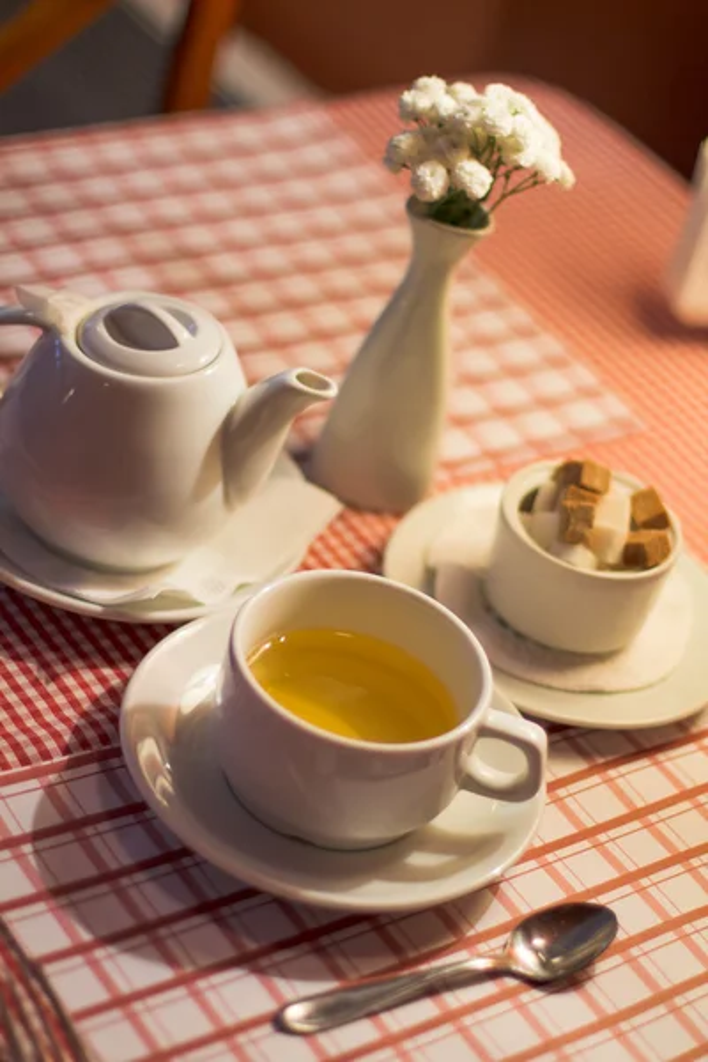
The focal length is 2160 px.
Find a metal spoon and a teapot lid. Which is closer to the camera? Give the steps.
Metal spoon: pixel (521, 956), depth ≈ 78.2 cm
Teapot lid: pixel (151, 337), depth ≈ 87.0 cm
Comparison: 78.2 < 87.0
Answer: metal spoon
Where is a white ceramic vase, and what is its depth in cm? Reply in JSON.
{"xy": [399, 384], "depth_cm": 97.9}
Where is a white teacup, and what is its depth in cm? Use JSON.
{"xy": [349, 767], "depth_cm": 75.6}
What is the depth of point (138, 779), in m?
0.788
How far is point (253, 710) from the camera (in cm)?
76.7
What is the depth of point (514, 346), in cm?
114.5
